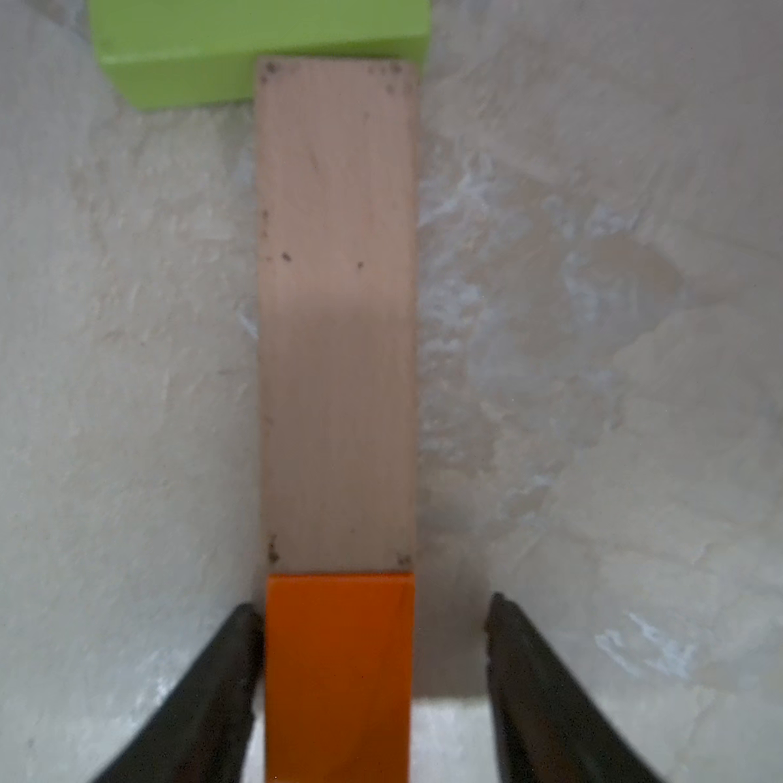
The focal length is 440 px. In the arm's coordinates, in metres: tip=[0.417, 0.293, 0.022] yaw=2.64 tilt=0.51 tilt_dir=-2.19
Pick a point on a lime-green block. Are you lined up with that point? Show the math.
Lime-green block: pixel (175, 50)
Where the gripper would land: (377, 640)
Offset right in the image ≈ -0.039 m
Offset up in the image ≈ 0.105 m
Image right, in the arm's axes = (cos(yaw), sin(yaw)) = (cos(2.64), sin(2.64)) = (-0.877, 0.481)
Image up, in the arm's axes = (-sin(yaw), cos(yaw)) = (-0.481, -0.877)
Move = offset right · image right + offset up · image up = -0.039 · (-0.877, 0.481) + 0.105 · (-0.481, -0.877) = (-0.016, -0.111) m
New position = tip + move = (0.417, 0.293) + (-0.016, -0.111) = (0.401, 0.182) m
Length of the move = √((-0.016)² + (-0.111)²) = 0.112 m
Lined up (within 0.02 m)? 0.112 ≥ 0.02, so no
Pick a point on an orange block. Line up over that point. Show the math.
Orange block: pixel (337, 618)
Where the gripper would land: (377, 640)
Offset right in the image ≈ -0.009 m
Offset up in the image ≈ 0.010 m
Image right, in the arm's axes = (cos(yaw), sin(yaw)) = (cos(2.64), sin(2.64)) = (-0.877, 0.481)
Image up, in the arm's axes = (-sin(yaw), cos(yaw)) = (-0.481, -0.877)
Move = offset right · image right + offset up · image up = -0.009 · (-0.877, 0.481) + 0.010 · (-0.481, -0.877) = (0.003, -0.013) m
New position = tip + move = (0.417, 0.293) + (0.003, -0.013) = (0.420, 0.280) m
Length of the move = √(0.003² + (-0.013)²) = 0.013 m
Lined up to begin with (within 0.02 m)? 0.013 < 0.02, so yes
